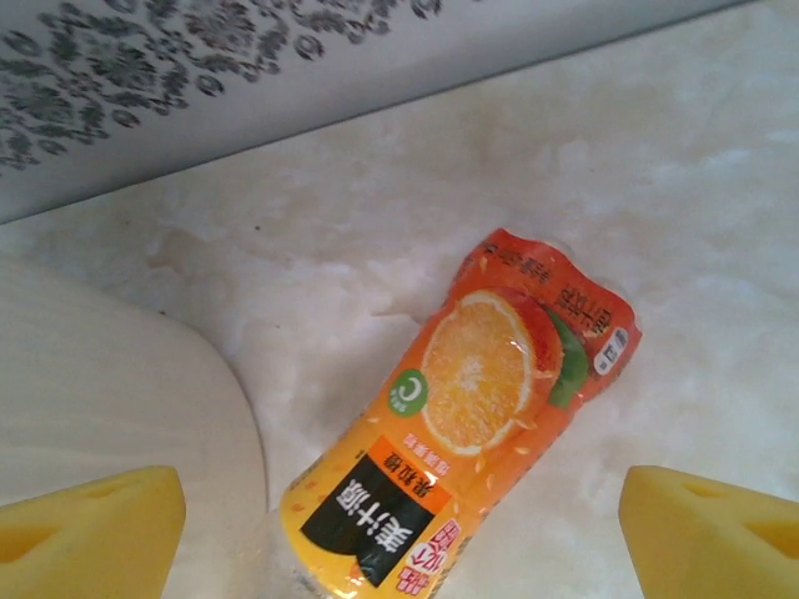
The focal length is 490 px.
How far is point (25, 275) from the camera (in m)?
0.160
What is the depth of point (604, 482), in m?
0.179
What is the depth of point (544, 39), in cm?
23.8
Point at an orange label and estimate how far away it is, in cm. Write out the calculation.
Pixel: (526, 340)
Edges: (388, 378), (518, 478)
Size in pixels = sqrt((518 - 388)^2 + (478 - 378)^2) = 164 px
Real size ≈ 5.2 cm
Depth = focal length * real size / size in pixels = 490 * 5.2 / 164 = 15.5 cm
